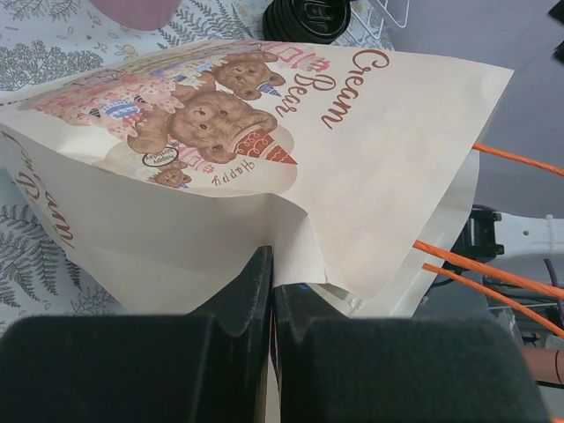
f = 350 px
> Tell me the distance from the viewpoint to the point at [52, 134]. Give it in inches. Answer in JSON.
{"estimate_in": 7.1}
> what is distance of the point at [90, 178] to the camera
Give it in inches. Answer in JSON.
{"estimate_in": 6.6}
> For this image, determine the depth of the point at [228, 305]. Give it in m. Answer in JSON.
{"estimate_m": 0.085}
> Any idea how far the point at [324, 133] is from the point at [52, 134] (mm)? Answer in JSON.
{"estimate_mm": 148}
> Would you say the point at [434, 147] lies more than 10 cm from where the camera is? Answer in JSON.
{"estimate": true}
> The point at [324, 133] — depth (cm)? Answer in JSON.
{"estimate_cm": 20.3}
